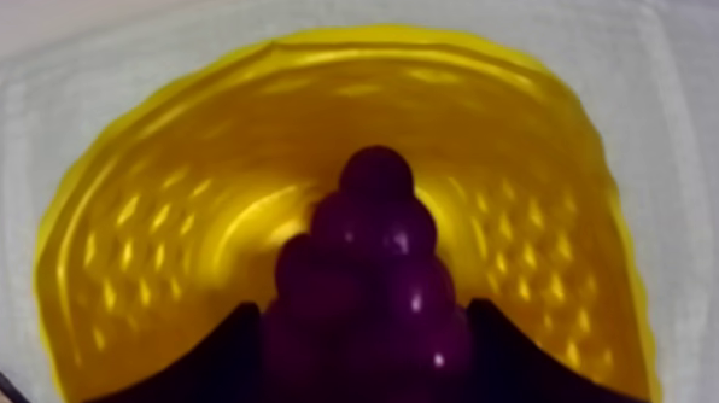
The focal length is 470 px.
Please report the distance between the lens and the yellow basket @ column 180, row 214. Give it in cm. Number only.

18.6

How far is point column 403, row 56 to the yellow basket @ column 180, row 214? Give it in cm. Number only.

11.1

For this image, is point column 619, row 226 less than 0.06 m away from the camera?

No

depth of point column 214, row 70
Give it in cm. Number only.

12.8

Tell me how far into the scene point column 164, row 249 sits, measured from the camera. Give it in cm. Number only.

18.4

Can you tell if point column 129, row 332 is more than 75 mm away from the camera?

Yes

